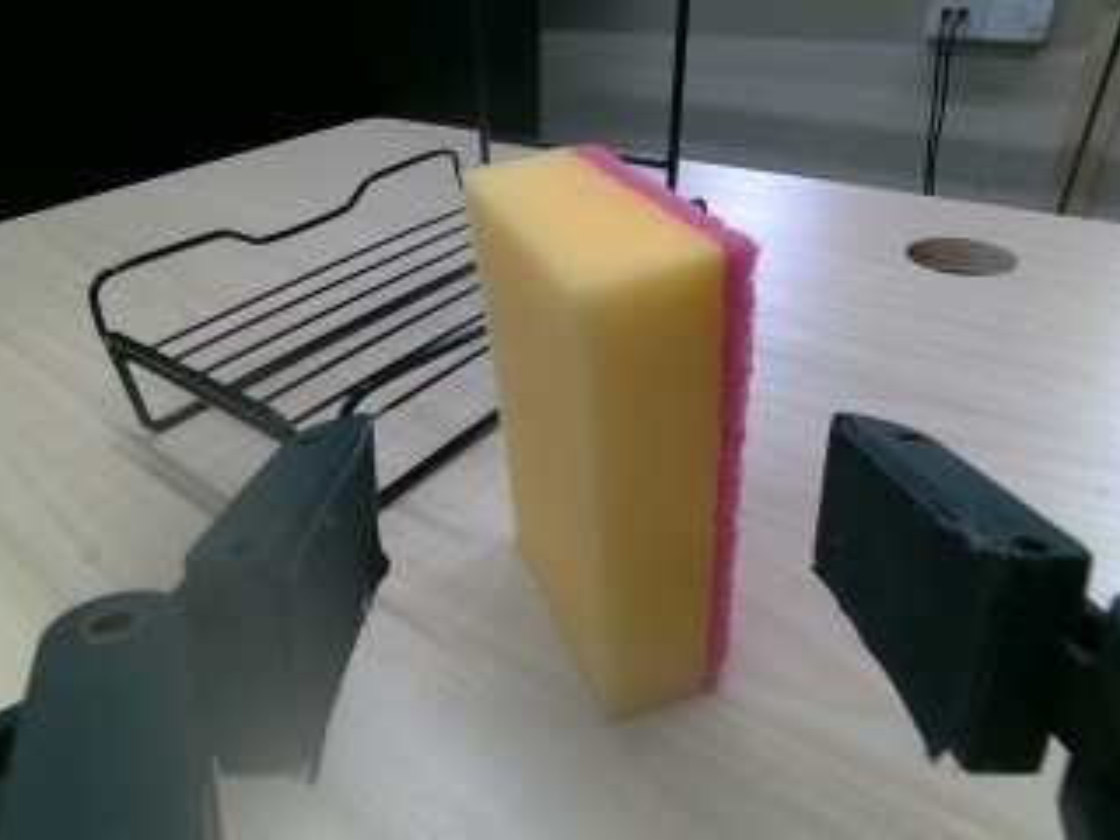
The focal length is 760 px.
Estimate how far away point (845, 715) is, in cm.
17.0
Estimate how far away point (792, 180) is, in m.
0.48
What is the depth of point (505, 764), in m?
0.17
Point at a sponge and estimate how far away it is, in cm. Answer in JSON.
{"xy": [614, 271], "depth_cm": 11.6}
